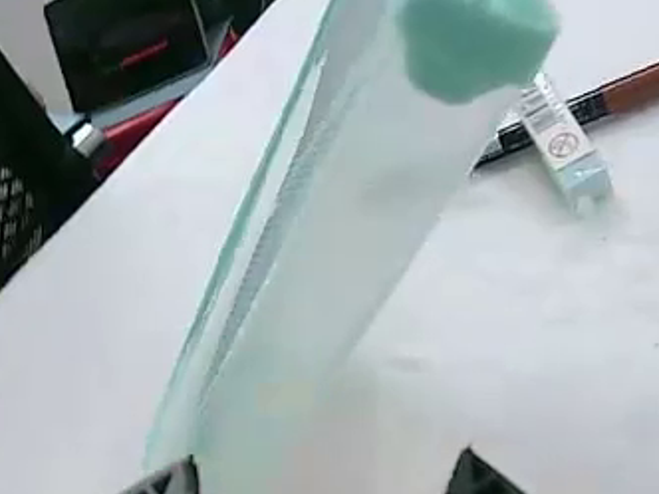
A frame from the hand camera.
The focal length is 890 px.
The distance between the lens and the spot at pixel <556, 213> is thirty-five centimetres.
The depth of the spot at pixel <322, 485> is thirty centimetres.
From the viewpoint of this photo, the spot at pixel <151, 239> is forty-nine centimetres away.
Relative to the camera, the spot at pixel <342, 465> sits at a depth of thirty centimetres.
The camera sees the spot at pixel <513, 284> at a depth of thirty-three centimetres.
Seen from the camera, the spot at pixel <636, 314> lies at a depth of twenty-nine centimetres.
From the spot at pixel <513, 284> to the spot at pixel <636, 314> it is five centimetres.
